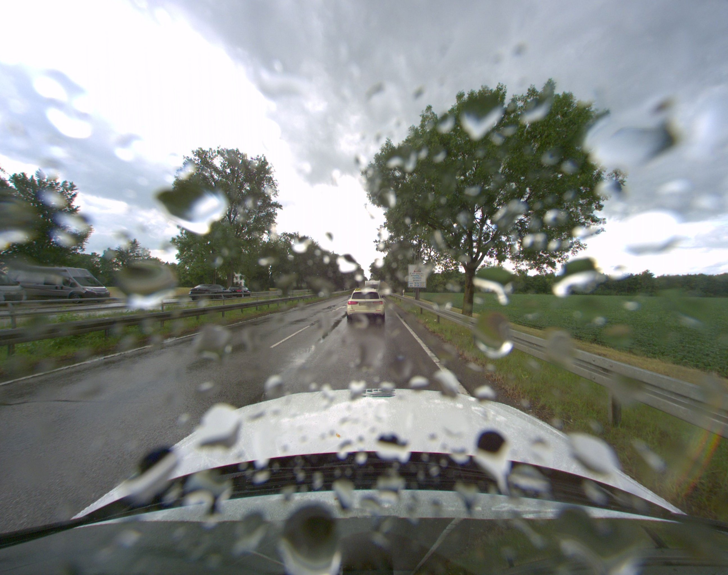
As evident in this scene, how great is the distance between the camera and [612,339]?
45.6ft

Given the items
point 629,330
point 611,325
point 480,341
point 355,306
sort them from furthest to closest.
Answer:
point 611,325
point 629,330
point 355,306
point 480,341

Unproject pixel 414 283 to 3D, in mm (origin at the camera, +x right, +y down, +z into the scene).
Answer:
(4967, -223, 29883)

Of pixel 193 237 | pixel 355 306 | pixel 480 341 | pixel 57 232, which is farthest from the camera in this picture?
pixel 193 237

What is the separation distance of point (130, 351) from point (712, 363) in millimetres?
18129

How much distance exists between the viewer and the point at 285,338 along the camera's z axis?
8229 millimetres

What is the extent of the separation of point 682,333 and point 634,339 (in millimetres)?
5461

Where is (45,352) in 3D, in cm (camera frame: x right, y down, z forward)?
(-740, 150, 624)

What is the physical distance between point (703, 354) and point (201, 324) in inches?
778

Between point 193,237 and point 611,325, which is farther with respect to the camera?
point 193,237

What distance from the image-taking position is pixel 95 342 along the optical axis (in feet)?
23.4

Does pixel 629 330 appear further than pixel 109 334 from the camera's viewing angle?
Yes

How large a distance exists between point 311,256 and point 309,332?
53.6m

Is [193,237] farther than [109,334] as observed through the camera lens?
Yes

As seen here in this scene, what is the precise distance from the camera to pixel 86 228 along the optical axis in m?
29.8

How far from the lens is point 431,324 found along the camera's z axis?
32.5 feet

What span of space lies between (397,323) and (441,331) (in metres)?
2.96

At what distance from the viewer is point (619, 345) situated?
1333cm

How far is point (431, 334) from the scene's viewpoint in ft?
28.3

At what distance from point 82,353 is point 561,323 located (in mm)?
24875

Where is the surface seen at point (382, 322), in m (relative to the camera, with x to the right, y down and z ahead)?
(0.59, 1.61, 12.08)

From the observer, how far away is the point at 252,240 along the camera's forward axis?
4468cm

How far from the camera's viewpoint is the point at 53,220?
2724 centimetres
